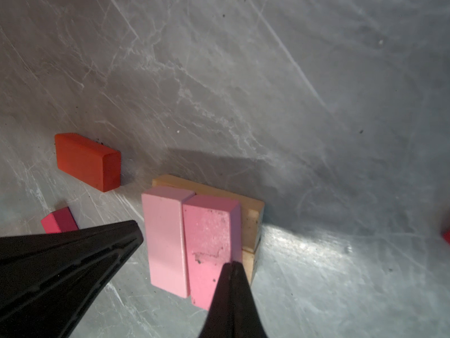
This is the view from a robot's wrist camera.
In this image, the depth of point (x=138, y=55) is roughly 13.1 cm.
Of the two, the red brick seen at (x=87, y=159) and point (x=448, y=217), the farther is the red brick seen at (x=87, y=159).
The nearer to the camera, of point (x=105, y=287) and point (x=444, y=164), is point (x=444, y=164).
